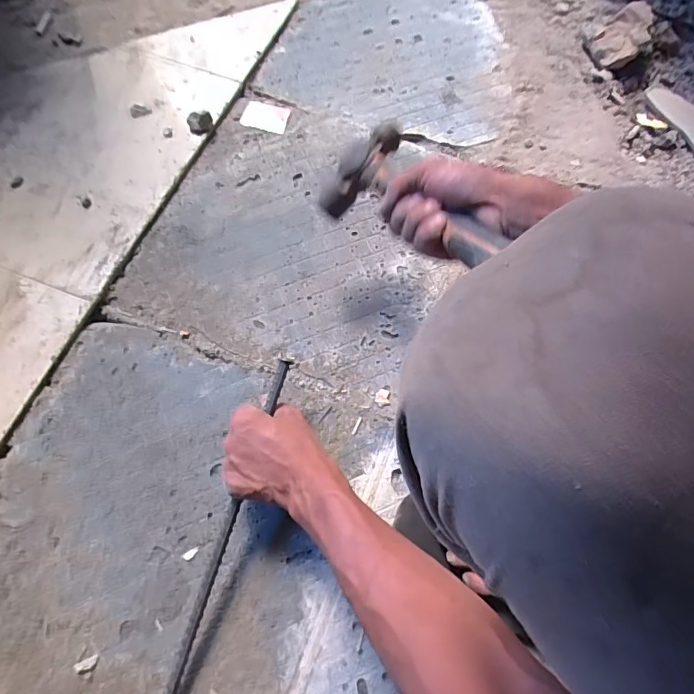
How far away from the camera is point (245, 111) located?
708mm

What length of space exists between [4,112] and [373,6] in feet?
1.919

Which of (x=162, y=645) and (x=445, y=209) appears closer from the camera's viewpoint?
(x=445, y=209)

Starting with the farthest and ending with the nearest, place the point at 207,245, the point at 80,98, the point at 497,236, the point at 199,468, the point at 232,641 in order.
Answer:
the point at 80,98 > the point at 207,245 > the point at 199,468 > the point at 232,641 > the point at 497,236

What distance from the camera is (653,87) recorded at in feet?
2.358

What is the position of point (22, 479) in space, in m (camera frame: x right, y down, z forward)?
(-0.345, 0.143, 0.530)

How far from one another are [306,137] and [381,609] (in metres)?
0.619

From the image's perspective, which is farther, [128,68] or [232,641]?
[128,68]

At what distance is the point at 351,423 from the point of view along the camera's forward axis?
54.1 centimetres

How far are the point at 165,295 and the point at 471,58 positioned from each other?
0.586m

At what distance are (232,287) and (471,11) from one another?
614 millimetres

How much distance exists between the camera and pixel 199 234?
0.641 meters

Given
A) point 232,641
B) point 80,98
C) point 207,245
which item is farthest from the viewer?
point 80,98

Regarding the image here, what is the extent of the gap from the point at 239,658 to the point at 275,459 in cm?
20.4

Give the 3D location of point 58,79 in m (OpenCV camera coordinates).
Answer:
(-0.407, -0.379, 0.711)

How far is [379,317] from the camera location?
589 millimetres

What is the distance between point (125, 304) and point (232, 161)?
0.828ft

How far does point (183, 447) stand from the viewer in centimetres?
53.9

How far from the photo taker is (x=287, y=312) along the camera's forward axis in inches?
23.55

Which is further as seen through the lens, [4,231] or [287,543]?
[4,231]

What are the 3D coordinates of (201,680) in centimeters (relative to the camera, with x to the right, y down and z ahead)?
(-13.6, 31.8, 45.4)

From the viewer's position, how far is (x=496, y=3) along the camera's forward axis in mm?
779

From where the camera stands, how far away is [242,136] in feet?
2.315
